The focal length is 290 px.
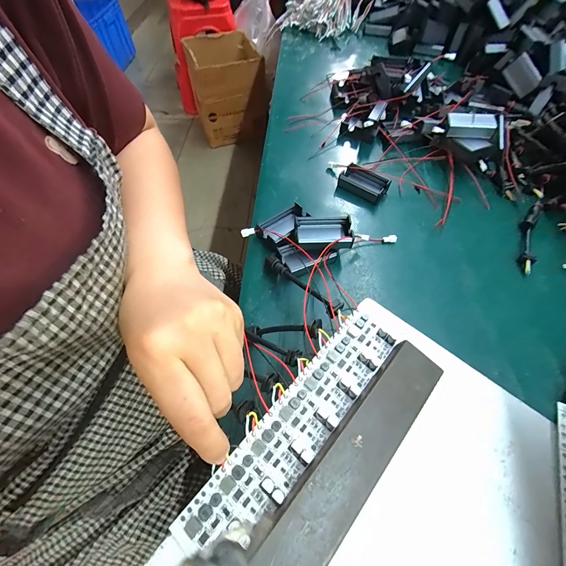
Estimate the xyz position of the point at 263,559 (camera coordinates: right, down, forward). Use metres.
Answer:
(-0.009, 0.127, 0.134)

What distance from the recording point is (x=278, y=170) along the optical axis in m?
0.35

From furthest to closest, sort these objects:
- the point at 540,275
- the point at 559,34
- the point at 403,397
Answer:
the point at 559,34, the point at 540,275, the point at 403,397

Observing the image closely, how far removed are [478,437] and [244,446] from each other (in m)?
0.14

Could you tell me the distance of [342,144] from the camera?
39.1 cm

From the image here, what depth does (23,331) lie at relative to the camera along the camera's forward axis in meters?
0.13

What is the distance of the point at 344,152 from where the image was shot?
0.39 meters

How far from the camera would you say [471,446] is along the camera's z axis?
0.18 metres

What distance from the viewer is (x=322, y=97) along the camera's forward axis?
17.42 inches

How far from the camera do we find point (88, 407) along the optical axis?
242 mm

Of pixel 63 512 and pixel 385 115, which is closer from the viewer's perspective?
pixel 63 512

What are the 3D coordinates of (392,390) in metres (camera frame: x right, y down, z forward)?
(0.066, 0.065, 0.177)

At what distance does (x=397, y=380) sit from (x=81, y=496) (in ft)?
0.96

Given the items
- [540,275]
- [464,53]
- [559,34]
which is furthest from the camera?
[464,53]

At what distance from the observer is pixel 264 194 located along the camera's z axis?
1.095 ft

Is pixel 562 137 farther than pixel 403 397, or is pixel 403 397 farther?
pixel 562 137

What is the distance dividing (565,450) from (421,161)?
0.31 meters

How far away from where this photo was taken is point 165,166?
0.934 feet

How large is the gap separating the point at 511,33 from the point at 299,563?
2.249 ft

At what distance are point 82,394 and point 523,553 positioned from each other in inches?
10.07

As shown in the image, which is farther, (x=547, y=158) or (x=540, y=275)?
(x=547, y=158)

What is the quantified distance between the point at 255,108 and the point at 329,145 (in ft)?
3.94

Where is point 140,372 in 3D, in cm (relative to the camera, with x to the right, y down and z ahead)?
(-6.5, 4.1, 13.4)
